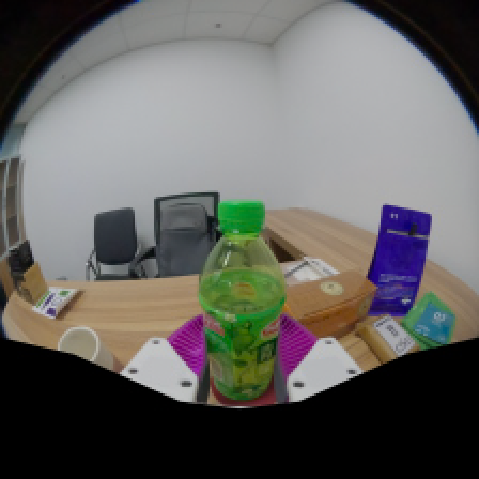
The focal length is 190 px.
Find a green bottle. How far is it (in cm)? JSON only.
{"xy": [242, 321], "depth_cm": 8.6}
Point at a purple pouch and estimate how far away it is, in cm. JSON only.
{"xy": [398, 246], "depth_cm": 22.0}
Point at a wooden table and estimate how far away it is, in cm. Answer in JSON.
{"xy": [343, 232], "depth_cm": 72.7}
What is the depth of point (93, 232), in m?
1.263
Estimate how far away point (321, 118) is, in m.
0.916
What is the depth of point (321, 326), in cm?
19.4
